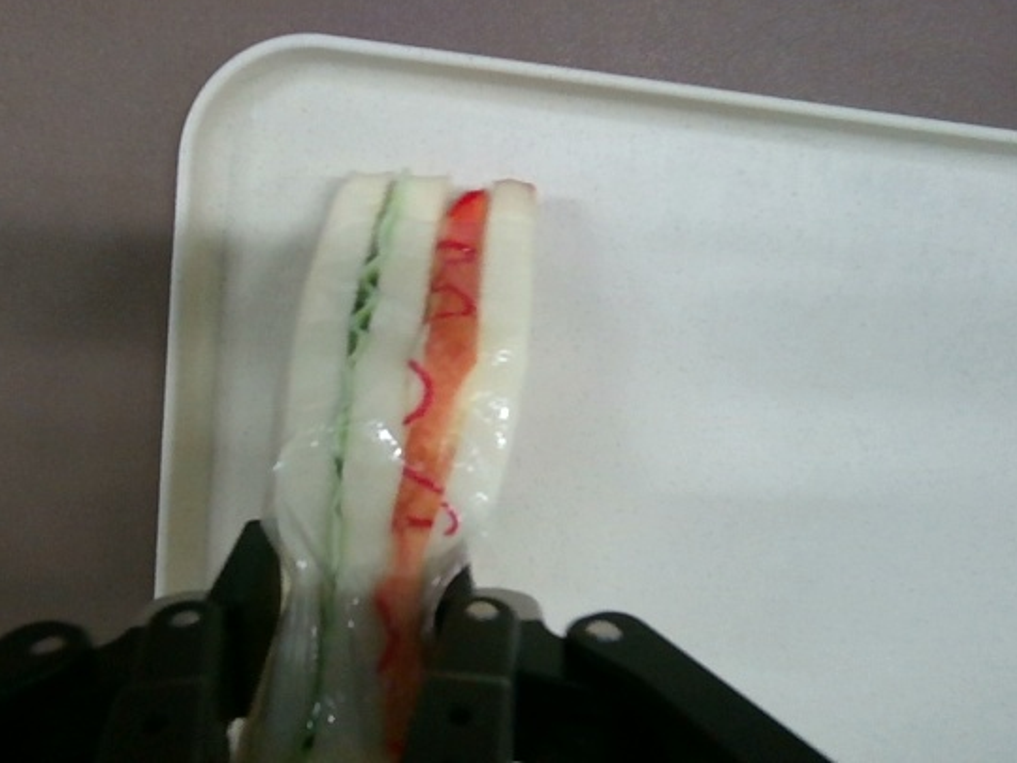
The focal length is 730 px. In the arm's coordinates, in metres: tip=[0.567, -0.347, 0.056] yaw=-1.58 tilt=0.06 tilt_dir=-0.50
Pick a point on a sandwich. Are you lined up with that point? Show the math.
Sandwich: pixel (409, 424)
Going straight down, the gripper lands at: (397, 554)
Error right in the picture ≈ 0.004 m
Error up in the picture ≈ 0.037 m
Picture right, in the arm's axes = (cos(yaw), sin(yaw)) = (cos(-1.58), sin(-1.58)) = (-0.009, -1.000)
Picture up, in the arm's axes = (-sin(yaw), cos(yaw)) = (1.000, -0.009)
Move = error right × picture right + error up × picture up = 0.004 × (-0.009, -1.000) + 0.037 × (1.000, -0.009) = (0.037, -0.004) m
Target = tip + move = (0.567, -0.347) + (0.037, -0.004) = (0.604, -0.351) m
Length of the move = √(0.037² + (-0.004)²) = 0.037 m
Lined up (within 0.02 m)? 0.037 ≥ 0.02, so no
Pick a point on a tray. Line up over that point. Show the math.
Tray: pixel (746, 368)
Going straight down, the gripper lands at: (397, 554)
Error right in the picture ≈ 0.099 m
Error up in the picture ≈ 0.031 m
Picture right, in the arm's axes = (cos(yaw), sin(yaw)) = (cos(-1.58), sin(-1.58)) = (-0.009, -1.000)
Picture up, in the arm's axes = (-sin(yaw), cos(yaw)) = (1.000, -0.009)
Move = error right × picture right + error up × picture up = 0.099 × (-0.009, -1.000) + 0.031 × (1.000, -0.009) = (0.030, -0.099) m
Target = tip + move = (0.567, -0.347) + (0.030, -0.099) = (0.597, -0.446) m
Length of the move = √(0.030² + (-0.099)²) = 0.103 m
Lined up before the move (within 0.02 m)? 0.103 ≥ 0.02, so no
